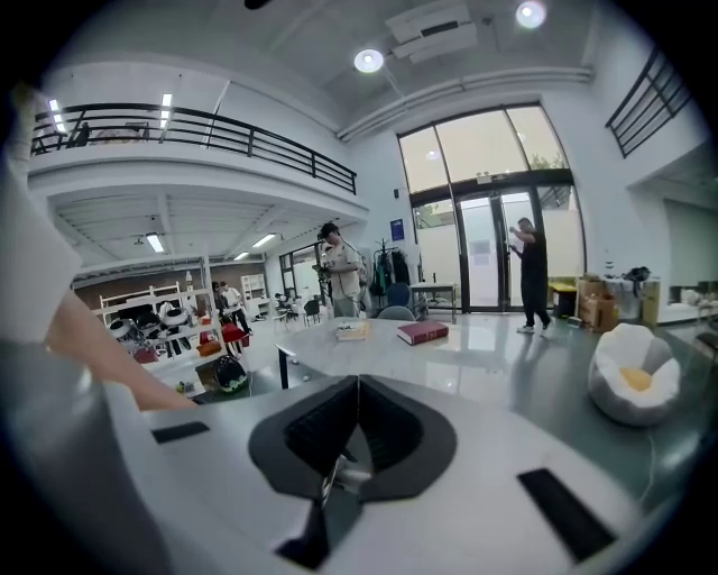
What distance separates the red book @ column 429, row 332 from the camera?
That's 0.78 metres.

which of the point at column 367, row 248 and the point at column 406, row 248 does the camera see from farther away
It's the point at column 367, row 248.

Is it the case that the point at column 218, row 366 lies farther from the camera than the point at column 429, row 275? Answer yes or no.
no

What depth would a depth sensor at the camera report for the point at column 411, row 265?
Roughly 3.26 metres.

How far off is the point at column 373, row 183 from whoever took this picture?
About 3.50 metres.

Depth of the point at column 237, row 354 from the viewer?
The point at column 237, row 354 sits about 2.46 metres away.

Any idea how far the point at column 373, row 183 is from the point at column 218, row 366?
Best guess: 4.24 metres.

